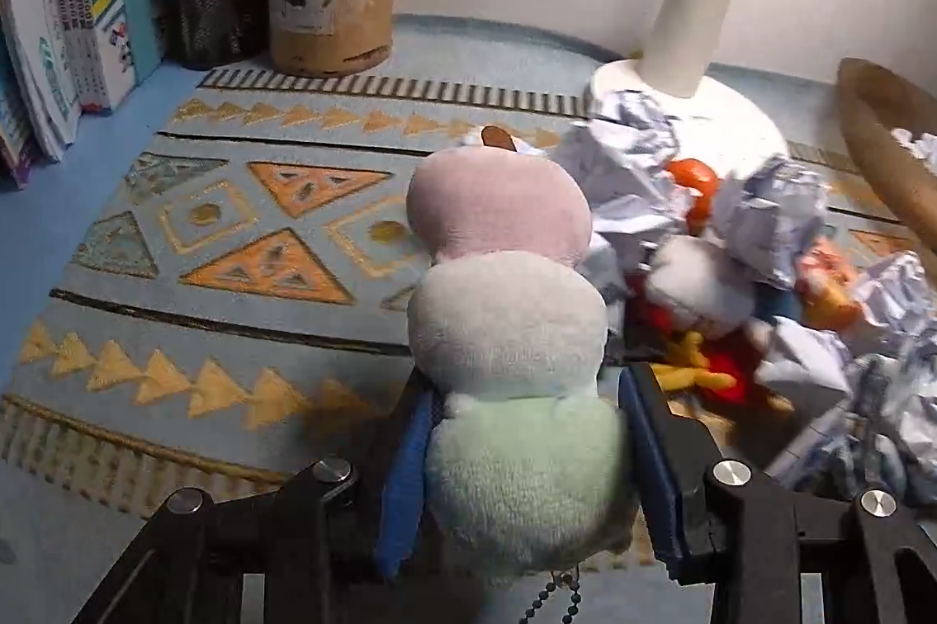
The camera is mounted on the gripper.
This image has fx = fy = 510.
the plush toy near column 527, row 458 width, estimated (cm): 4.0
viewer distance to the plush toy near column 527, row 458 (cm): 8.9
